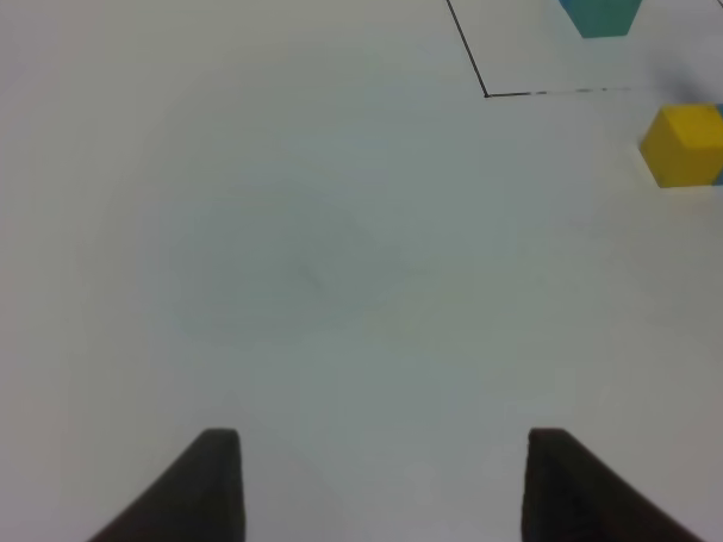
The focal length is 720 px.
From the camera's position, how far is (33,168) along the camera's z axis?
0.419 metres

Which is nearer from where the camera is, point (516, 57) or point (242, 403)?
point (242, 403)

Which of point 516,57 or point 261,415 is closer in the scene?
point 261,415

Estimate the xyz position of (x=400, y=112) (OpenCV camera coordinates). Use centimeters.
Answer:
(2.5, -10.1, 46.3)

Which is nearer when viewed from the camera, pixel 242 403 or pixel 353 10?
pixel 242 403

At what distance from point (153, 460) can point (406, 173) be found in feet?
0.703

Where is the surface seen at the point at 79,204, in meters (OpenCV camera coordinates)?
(-0.156, -0.037, 0.405)

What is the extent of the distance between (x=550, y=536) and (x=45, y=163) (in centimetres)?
39.2

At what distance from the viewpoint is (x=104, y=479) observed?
1.036 feet

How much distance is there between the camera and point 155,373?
34.7 cm

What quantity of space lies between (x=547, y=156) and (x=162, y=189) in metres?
0.231

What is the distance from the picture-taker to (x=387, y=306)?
0.377 metres

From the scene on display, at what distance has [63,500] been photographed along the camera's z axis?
1.018 feet

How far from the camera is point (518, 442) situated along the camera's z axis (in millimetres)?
344

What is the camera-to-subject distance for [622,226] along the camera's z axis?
416mm

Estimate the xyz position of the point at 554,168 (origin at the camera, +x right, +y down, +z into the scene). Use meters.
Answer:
(0.117, -0.062, 0.440)

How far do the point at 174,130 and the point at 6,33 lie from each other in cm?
15.1

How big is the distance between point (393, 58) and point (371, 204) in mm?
134

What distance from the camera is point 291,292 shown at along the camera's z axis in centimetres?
37.8

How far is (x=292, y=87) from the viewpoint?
473 millimetres
